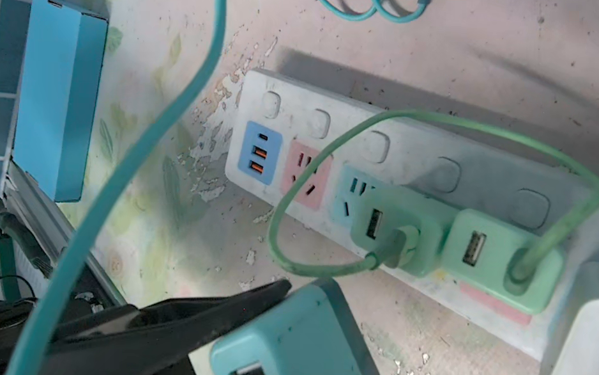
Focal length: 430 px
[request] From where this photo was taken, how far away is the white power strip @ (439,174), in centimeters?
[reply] about 21.9 cm
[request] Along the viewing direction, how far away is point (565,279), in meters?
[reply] about 0.184 m
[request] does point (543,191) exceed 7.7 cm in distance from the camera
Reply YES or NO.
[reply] YES
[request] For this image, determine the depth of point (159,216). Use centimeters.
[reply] about 42.4 cm
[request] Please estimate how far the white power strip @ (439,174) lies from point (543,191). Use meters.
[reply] about 0.047 m
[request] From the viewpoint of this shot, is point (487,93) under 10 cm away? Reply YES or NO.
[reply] NO
